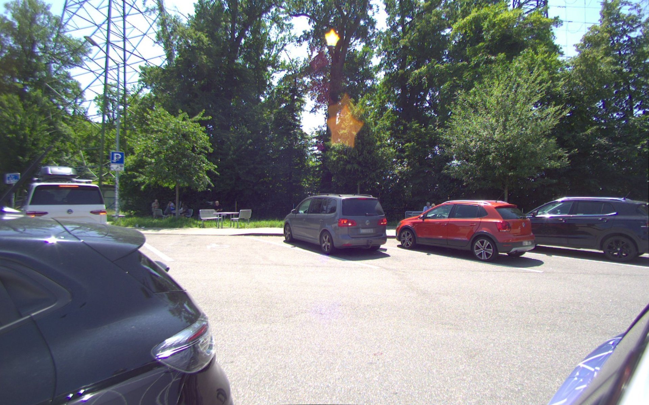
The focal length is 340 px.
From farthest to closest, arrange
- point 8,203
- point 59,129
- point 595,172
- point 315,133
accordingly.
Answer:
point 59,129 → point 315,133 → point 595,172 → point 8,203

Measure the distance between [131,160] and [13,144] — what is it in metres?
8.08

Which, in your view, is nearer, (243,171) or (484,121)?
(484,121)

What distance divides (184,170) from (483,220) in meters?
15.3

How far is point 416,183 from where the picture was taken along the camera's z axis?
24.4 metres

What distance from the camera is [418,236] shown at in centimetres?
998

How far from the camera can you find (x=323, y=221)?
30.7 feet

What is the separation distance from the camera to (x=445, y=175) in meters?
24.1

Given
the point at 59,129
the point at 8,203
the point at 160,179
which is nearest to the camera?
the point at 8,203

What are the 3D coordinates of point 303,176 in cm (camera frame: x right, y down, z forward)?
(-133, -179, 2739)

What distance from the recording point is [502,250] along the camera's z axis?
800 centimetres

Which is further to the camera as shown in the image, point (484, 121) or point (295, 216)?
point (484, 121)

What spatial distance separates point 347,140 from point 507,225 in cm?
1105

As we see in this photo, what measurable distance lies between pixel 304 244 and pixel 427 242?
12.4ft

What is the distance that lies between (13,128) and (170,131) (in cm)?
1806

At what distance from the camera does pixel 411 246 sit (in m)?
10.2

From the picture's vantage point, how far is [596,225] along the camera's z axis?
28.7ft

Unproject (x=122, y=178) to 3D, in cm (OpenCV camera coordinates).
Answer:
(-1763, -179, 3001)

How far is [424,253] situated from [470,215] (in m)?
1.56

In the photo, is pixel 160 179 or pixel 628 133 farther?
pixel 628 133

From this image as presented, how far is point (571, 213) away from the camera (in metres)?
9.23

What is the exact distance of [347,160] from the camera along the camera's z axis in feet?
60.3

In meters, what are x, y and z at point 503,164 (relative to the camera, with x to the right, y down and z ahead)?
(9.39, -1.70, 17.16)
